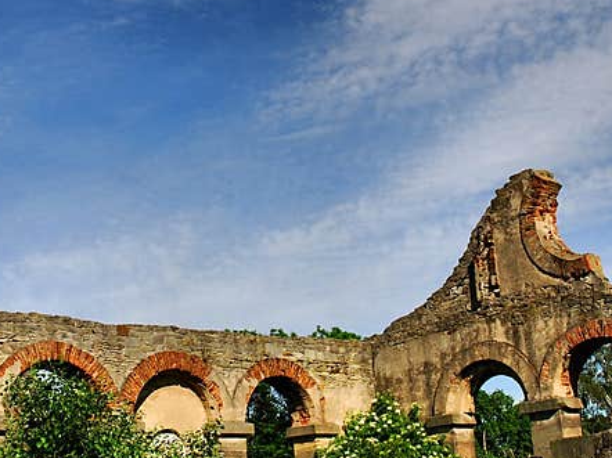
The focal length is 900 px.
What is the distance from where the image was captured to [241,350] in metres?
15.6

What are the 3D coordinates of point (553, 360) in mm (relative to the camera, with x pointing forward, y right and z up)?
(13837, 3768, -2021)

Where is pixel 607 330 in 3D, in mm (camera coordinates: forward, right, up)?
(13194, 4355, -1478)

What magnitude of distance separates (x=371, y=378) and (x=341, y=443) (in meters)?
2.06

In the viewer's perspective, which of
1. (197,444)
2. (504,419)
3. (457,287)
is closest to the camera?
(197,444)

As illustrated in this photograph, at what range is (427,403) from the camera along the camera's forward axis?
15.9m

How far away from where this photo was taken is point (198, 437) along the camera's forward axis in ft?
34.2

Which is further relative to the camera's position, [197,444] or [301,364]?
[301,364]

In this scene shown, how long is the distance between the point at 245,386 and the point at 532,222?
18.2 ft

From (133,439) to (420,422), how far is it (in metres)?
8.51

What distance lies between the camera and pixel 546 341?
14.0 m

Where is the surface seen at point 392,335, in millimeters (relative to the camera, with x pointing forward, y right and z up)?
(16933, 1625, -2020)

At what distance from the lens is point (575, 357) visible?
1384cm

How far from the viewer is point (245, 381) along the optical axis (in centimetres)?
1545

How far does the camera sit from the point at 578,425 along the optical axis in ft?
44.3

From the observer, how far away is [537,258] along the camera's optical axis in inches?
572

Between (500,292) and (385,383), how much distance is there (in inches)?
121

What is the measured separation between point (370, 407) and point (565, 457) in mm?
10216

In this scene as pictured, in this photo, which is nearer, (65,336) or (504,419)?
(65,336)

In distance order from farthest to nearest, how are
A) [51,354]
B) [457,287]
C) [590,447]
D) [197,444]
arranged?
1. [457,287]
2. [51,354]
3. [197,444]
4. [590,447]

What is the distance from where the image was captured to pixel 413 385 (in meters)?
16.3

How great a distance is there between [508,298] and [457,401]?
83.0 inches

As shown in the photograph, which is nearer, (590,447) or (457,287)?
(590,447)
